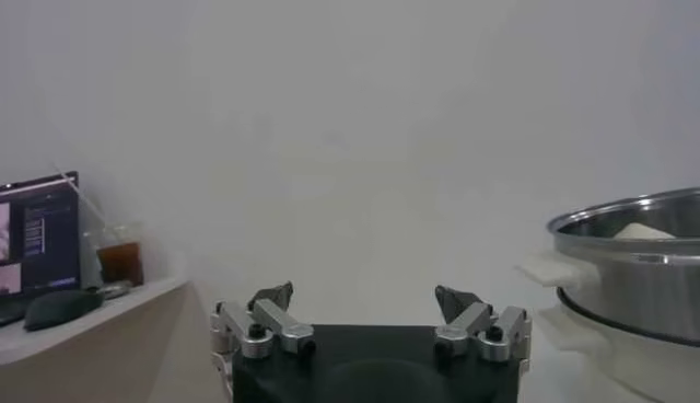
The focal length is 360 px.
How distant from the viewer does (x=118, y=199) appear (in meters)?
0.74

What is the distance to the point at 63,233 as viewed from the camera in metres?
0.71

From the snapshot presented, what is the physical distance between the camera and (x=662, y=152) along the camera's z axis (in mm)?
631

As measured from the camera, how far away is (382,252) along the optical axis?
0.69 m

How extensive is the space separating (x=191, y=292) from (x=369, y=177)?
0.43m

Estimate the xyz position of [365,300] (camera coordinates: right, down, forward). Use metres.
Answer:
(0.030, 0.179, 0.696)

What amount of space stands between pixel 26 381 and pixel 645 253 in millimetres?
1097

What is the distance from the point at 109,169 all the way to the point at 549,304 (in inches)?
35.81

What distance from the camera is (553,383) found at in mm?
470

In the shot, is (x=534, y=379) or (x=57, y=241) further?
(x=57, y=241)

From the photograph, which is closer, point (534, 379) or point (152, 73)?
point (534, 379)

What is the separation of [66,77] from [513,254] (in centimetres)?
96.8

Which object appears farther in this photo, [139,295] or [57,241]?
[57,241]

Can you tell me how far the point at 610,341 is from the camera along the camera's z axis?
297 mm

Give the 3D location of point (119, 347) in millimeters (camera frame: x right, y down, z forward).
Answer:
(-485, 294, 752)

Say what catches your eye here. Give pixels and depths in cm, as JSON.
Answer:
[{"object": "steamer", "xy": [633, 263], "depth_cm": 26.7}]

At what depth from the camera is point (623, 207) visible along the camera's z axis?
436mm

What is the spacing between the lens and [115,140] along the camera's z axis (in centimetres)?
73.9
